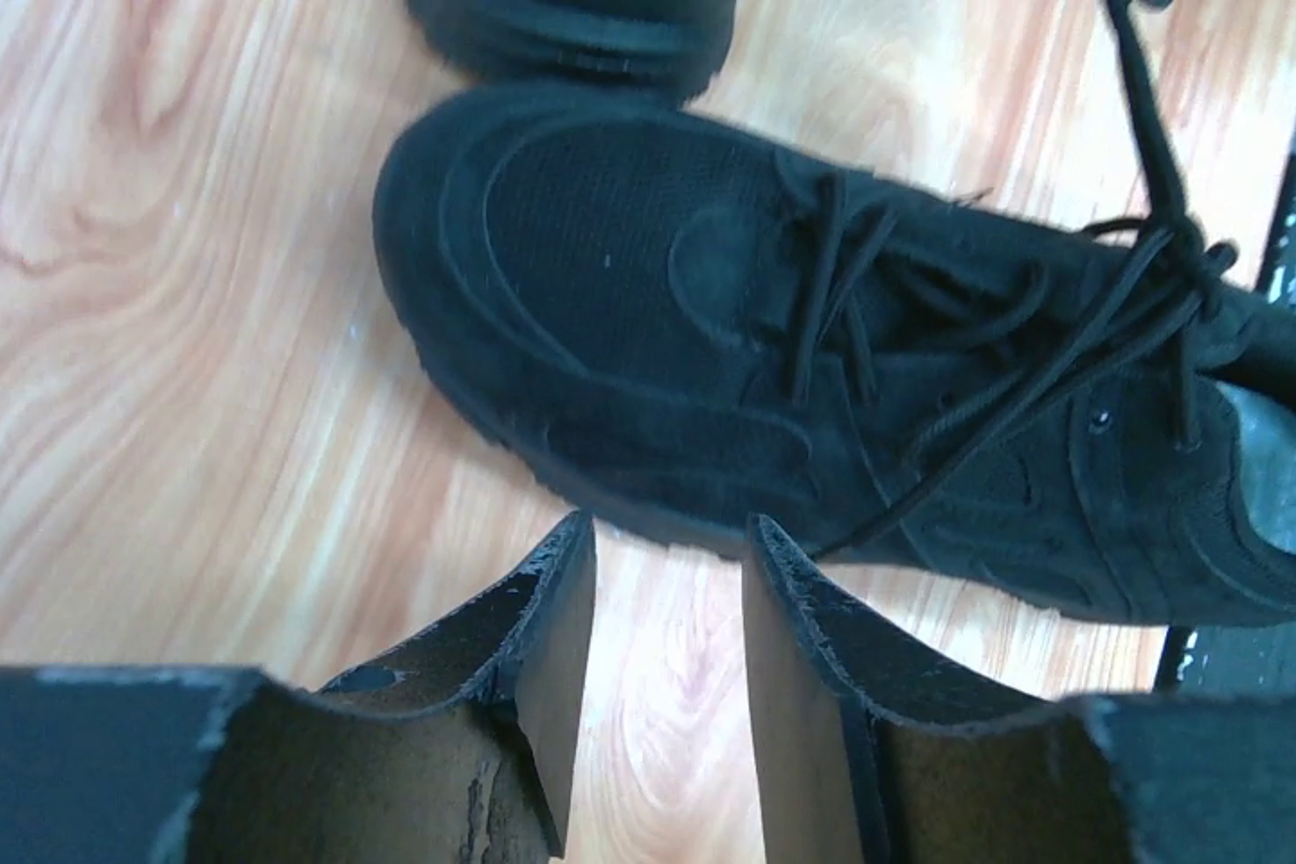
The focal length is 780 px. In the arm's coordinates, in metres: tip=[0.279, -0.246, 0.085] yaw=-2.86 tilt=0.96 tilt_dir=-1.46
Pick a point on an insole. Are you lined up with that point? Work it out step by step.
Insole: pixel (1289, 486)
Where the gripper would land if lowered vertically: (624, 517)
Gap right in the image ≈ 0.188 m
Gap up in the image ≈ 0.011 m
Image right, in the arm's axes = (cos(yaw), sin(yaw)) = (cos(-2.86), sin(-2.86)) = (-0.961, -0.278)
Image up, in the arm's axes = (-sin(yaw), cos(yaw)) = (0.278, -0.961)
Move = gap right × image right + gap up × image up = 0.188 × (-0.961, -0.278) + 0.011 × (0.278, -0.961) = (-0.178, -0.063) m
New position = tip + move = (0.279, -0.246) + (-0.178, -0.063) = (0.101, -0.309) m
Length of the move = √((-0.178)² + (-0.063)²) = 0.189 m
Lined up (within 0.02 m)? 0.189 ≥ 0.02, so no
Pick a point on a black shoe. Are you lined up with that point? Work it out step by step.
Black shoe: pixel (638, 44)
Where the gripper would land if lowered vertically: (624, 517)
Gap right in the image ≈ -0.002 m
Gap up in the image ≈ 0.111 m
Image right, in the arm's axes = (cos(yaw), sin(yaw)) = (cos(-2.86), sin(-2.86)) = (-0.961, -0.278)
Image up, in the arm's axes = (-sin(yaw), cos(yaw)) = (0.278, -0.961)
Move = gap right × image right + gap up × image up = -0.002 × (-0.961, -0.278) + 0.111 × (0.278, -0.961) = (0.033, -0.106) m
New position = tip + move = (0.279, -0.246) + (0.033, -0.106) = (0.312, -0.352) m
Length of the move = √(0.033² + (-0.106)²) = 0.111 m
Lined up (within 0.02 m)? 0.111 ≥ 0.02, so no
